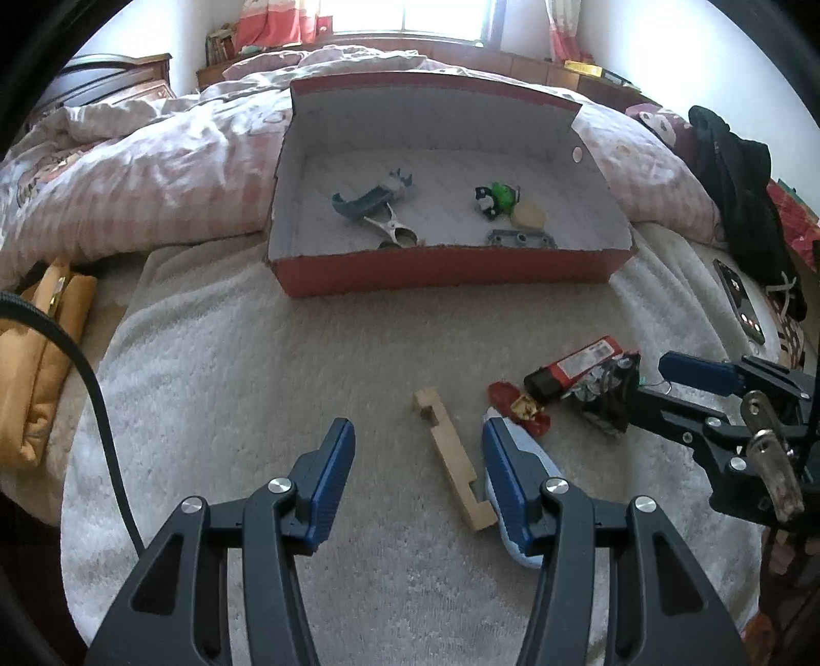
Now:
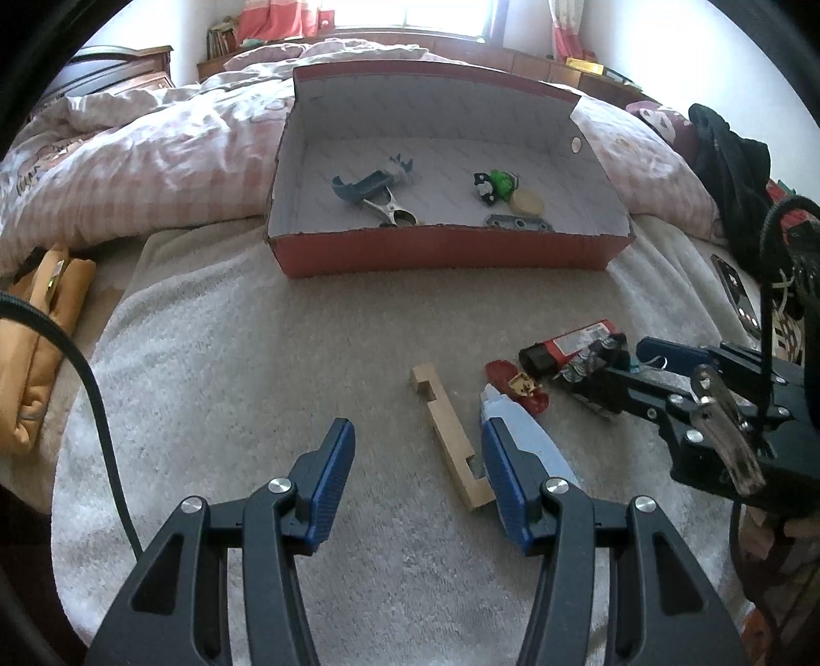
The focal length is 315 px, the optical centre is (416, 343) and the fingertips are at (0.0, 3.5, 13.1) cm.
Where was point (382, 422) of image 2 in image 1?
[386, 445]
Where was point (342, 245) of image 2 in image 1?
[343, 267]
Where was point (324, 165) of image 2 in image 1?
[323, 180]
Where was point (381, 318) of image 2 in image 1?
[383, 339]
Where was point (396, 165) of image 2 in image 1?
[396, 180]
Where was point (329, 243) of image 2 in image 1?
[330, 264]
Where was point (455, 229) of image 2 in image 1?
[457, 249]
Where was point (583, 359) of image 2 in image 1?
[597, 378]
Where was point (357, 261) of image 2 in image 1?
[359, 281]
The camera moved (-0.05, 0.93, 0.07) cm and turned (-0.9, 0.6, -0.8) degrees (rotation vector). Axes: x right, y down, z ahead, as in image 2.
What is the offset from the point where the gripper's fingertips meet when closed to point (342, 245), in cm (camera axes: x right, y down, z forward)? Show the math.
Same point in image 1: (343, 267)
Lens distortion: too large to triangulate
Depth by eye ≈ 18.2 cm
Right of the camera ≈ -4.5 cm
Down from the camera ≈ -6.0 cm
Offset = (right, down, depth) - fingertips = (-4.5, -6.0, 18.2) - (0.0, 3.5, 13.1) = (-4.5, -9.5, 5.1) cm
Is that point where the fingertips would close? no
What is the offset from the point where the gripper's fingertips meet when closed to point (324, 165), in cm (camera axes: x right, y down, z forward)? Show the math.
Same point in image 1: (323, 180)
Lens distortion: too large to triangulate
Depth by eye ≈ 24.5 cm
Right of the camera ≈ -8.4 cm
Down from the camera ≈ -16.3 cm
Offset = (right, down, depth) - fingertips = (-8.4, -16.3, 24.5) - (0.0, 3.5, 13.1) = (-8.4, -19.8, 11.4) cm
Is that point where the fingertips would close? no
